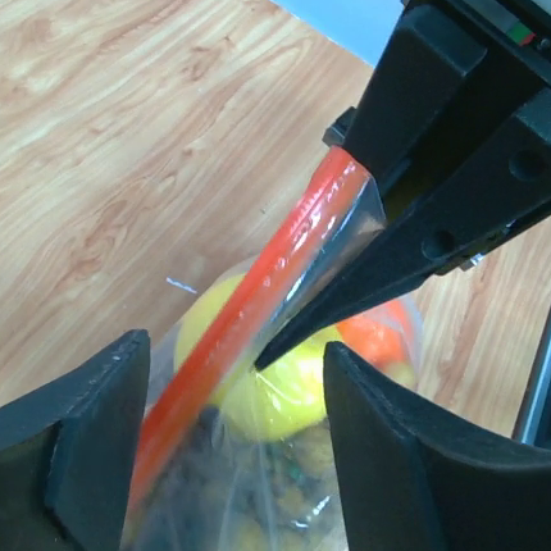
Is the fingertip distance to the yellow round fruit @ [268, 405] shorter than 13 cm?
yep
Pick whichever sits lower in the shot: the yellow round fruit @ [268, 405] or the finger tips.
the yellow round fruit @ [268, 405]
